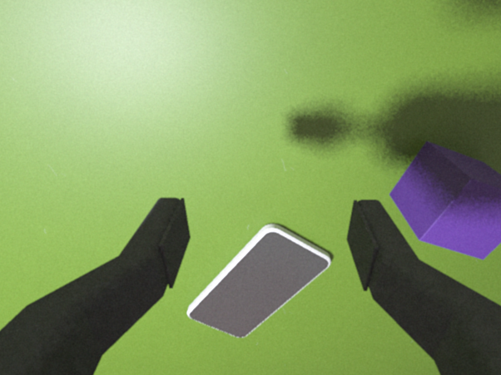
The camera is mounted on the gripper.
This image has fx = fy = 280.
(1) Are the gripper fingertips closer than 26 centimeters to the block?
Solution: Yes
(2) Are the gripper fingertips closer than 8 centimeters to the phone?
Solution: No
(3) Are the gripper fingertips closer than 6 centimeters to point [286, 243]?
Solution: No
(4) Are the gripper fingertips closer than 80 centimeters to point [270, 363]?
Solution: Yes
